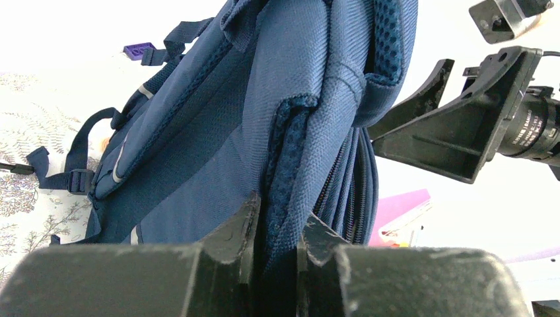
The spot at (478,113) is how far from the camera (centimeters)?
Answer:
21.2
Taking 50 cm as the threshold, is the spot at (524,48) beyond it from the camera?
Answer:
No
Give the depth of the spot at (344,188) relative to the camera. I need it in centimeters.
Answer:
15.8
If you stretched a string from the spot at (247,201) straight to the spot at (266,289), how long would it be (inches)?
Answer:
1.5
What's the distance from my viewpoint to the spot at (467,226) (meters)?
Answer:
0.788
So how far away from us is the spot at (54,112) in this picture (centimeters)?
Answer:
44.1
